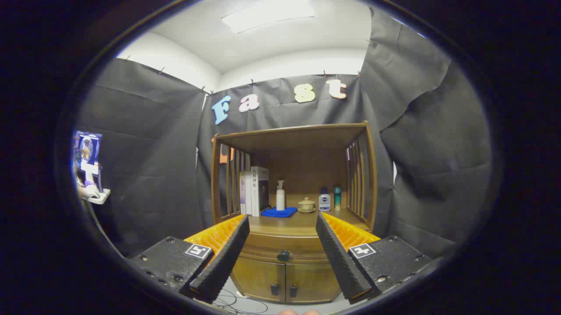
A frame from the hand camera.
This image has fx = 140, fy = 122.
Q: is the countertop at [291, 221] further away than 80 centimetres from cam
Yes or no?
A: No.
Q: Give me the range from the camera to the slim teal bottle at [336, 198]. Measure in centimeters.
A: 66.1
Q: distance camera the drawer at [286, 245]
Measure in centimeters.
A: 36.3
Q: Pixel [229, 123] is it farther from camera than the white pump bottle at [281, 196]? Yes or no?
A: Yes.
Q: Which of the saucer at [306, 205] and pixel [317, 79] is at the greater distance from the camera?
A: pixel [317, 79]
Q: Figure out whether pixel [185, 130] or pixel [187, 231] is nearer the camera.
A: pixel [187, 231]
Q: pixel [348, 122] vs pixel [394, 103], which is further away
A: pixel [348, 122]
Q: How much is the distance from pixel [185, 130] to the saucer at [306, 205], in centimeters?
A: 135.0
